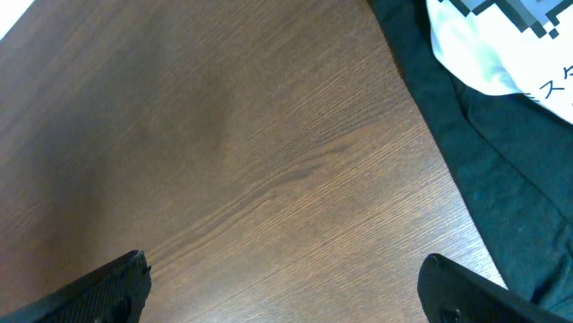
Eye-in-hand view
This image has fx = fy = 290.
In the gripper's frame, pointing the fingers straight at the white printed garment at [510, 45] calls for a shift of 7.5 inches to the right and 2.3 inches up.
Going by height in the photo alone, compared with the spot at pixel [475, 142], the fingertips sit lower.
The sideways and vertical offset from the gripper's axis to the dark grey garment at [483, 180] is 7.5 inches to the right and 2.4 inches down.
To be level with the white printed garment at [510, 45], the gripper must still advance 7.5 inches.
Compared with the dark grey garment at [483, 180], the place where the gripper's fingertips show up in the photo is lower.
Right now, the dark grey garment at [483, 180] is 10.4 inches from the gripper tips.
